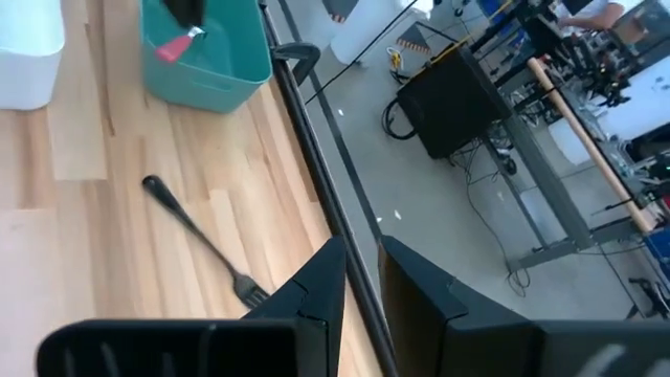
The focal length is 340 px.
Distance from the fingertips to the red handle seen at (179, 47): 0.357 m.
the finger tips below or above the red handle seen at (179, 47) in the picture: Below.
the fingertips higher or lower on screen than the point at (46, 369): Higher.
